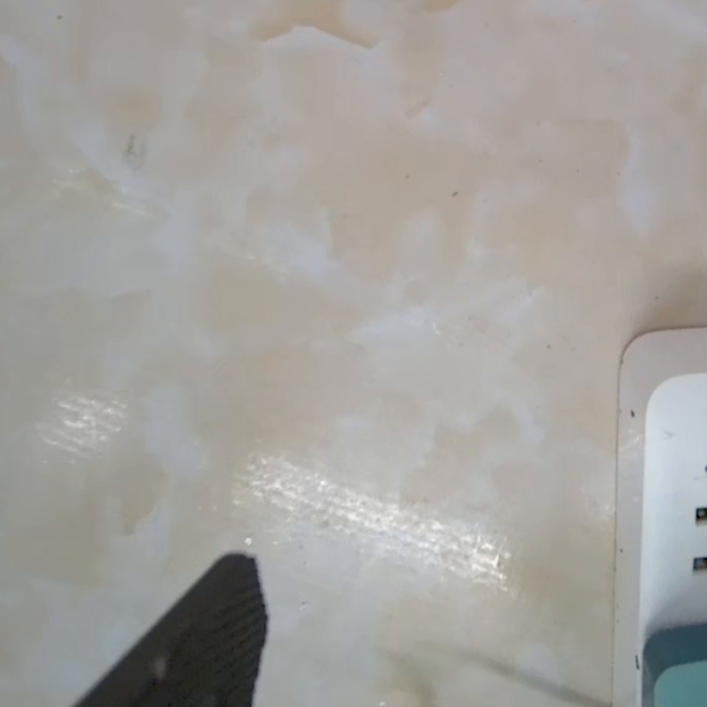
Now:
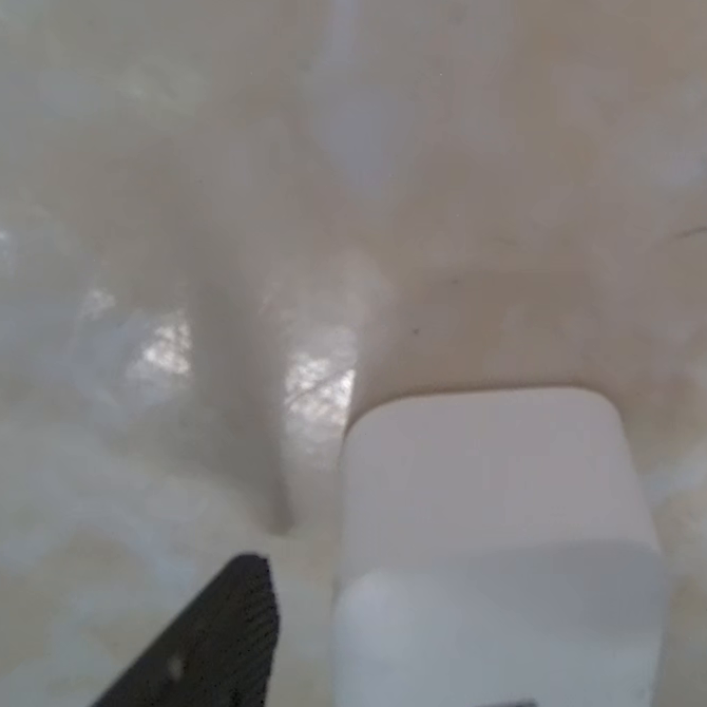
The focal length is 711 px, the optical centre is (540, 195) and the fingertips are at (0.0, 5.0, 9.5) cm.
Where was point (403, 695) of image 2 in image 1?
[675, 453]
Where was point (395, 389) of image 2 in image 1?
[646, 328]
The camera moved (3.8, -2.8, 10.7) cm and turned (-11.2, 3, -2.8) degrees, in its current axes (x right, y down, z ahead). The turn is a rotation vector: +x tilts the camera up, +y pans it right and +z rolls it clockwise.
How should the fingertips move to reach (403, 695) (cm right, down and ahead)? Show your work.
Match in image 1: (675, 453)
Lens distortion: small
Corrected for the turn = (675, 453) rotated by (11.2, -3, 2.8) degrees = (622, 308)
Disparity in y = 308 − 695 = -387 px
Pixels from centre = 308 − 195 = 113 px
Depth = (focal length × move down − pixels from centre × move ahead) ÷ disparity = (711 × (-2.8) − 113 × 10.7) ÷ (-387) = (-1990.8 − 1209.1) ÷ (-387) = -3199.9 ÷ (-387) = 8.3 cm
Right of the camera ≈ -1.6 cm
Down from the camera ≈ 5.5 cm
Offset = (right, down, depth) − fingertips = (-1.6, 5.5, 8.3) − (0.0, 5.0, 9.5) = (-1.6, 0.5, -1.2) cm
Between the fingers? yes
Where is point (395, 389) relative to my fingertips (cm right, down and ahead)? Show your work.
Match in image 1: (646, 328)
Lens distortion: small
Corrected for the turn = (646, 328) rotated by (11.2, -3, 2.8) degrees = (603, 191)
Disparity in x = 603 − 395 = 208 px
Pixels from centre = 603 − 540 = 63 px
Depth = (focal length × move right − pixels from centre × move ahead) ÷ disparity = (711 × 3.8 − 63 × 10.7) ÷ 208 = (2701.8 − 674.1) ÷ 208 = 2027.7 ÷ 208 = 9.7 cm
Right of the camera ≈ -2.0 cm
Down from the camera ≈ 2.5 cm
Offset = (right, down, depth) − fingertips = (-2.0, 2.5, 9.7) − (0.0, 5.0, 9.5) = (-2.0, -2.5, 0.2) cm
Between the fingers? no
